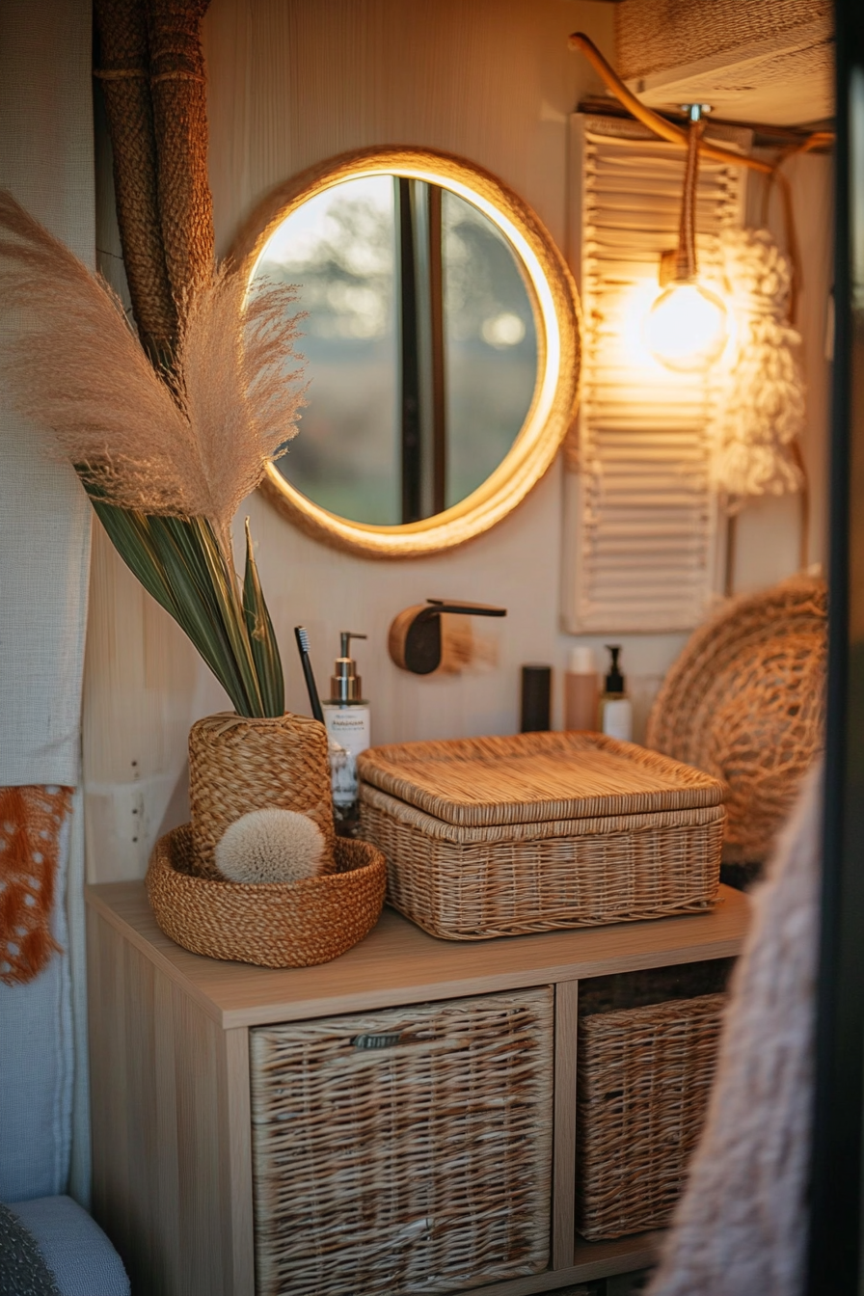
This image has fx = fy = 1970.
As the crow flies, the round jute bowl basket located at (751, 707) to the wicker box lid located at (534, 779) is one foot.
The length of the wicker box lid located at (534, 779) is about one foot.
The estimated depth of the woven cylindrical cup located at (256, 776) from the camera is five feet.
